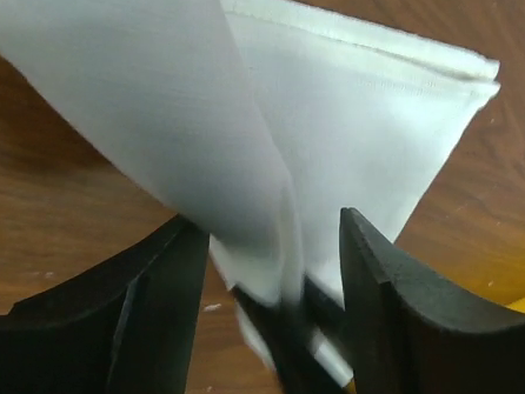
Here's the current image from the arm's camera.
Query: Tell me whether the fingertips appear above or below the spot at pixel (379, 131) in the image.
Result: below
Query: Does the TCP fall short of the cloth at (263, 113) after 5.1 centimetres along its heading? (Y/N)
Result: N
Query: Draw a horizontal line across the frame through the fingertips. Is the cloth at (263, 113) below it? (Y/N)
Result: N
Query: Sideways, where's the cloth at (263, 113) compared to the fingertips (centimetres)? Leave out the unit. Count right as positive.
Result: -0.4
